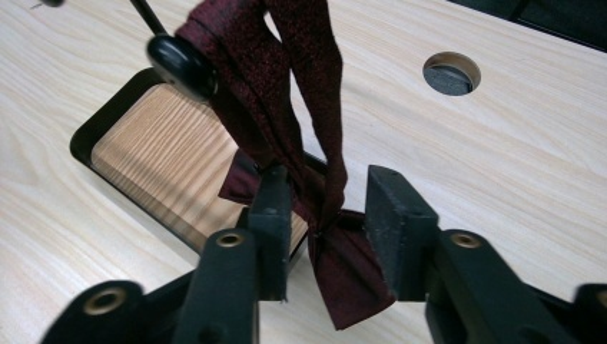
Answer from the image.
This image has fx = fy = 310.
The camera is separated from the surface at 40,217 by 255 millimetres.
The range offset of the surface at 142,99 beyond the surface at 467,195 is 45 millimetres.
Seen from the camera, the surface at 73,280 lies at a depth of 232 millimetres.
From where the picture was taken, the surface at 173,264 is about 230 millimetres away.
Seen from the camera, the surface at 86,250 lies at a depth of 240 millimetres.
